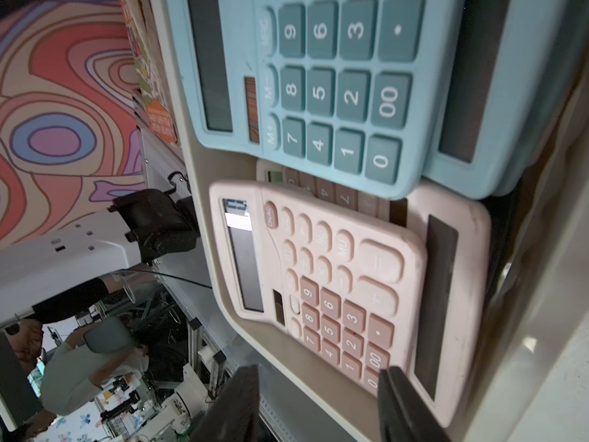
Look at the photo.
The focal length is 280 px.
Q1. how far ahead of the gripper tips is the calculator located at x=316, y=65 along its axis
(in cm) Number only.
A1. 7.5

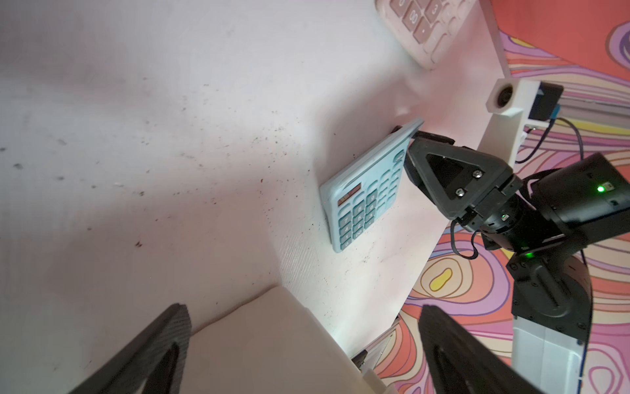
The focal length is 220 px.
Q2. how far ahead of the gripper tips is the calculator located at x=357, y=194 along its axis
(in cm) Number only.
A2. 14.5

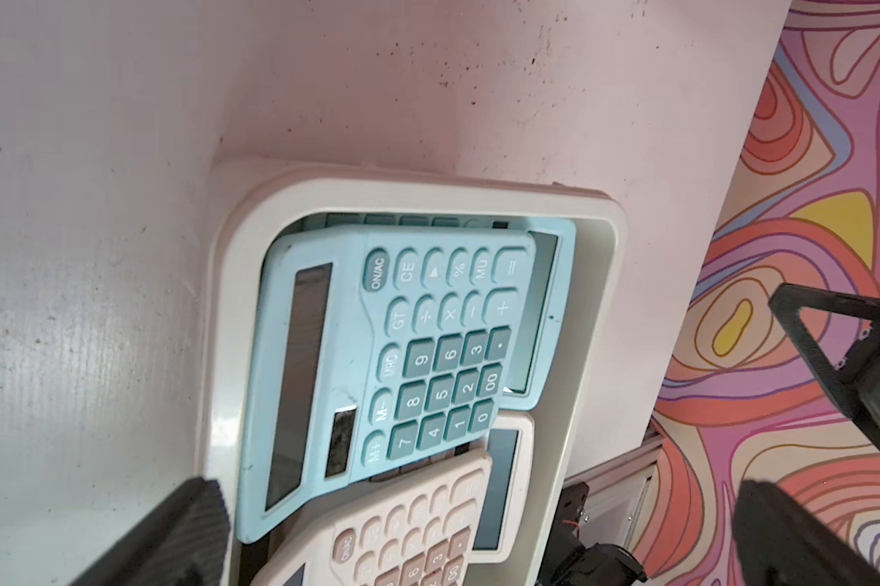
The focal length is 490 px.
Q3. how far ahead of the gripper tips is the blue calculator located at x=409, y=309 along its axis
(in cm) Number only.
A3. 12.0

